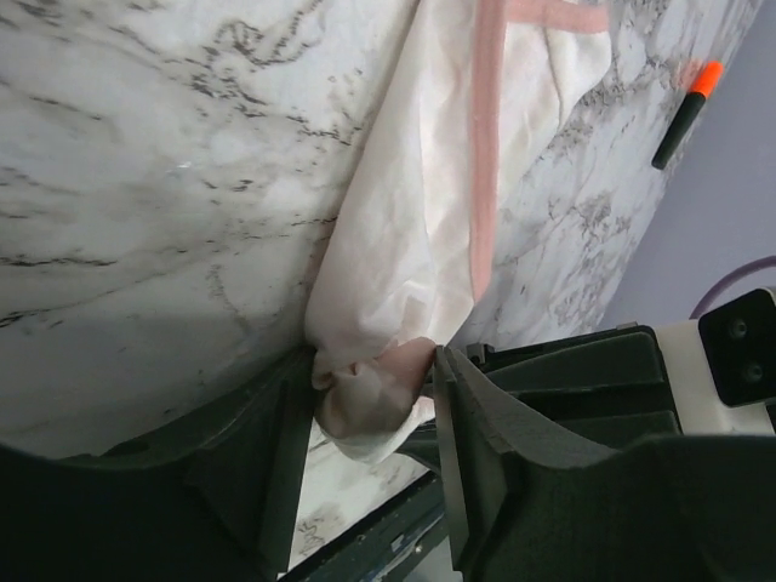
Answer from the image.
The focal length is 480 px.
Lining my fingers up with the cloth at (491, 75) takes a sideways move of 3.7 centimeters right.
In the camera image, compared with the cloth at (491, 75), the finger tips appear lower.
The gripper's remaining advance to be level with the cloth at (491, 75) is 6.3 centimeters.
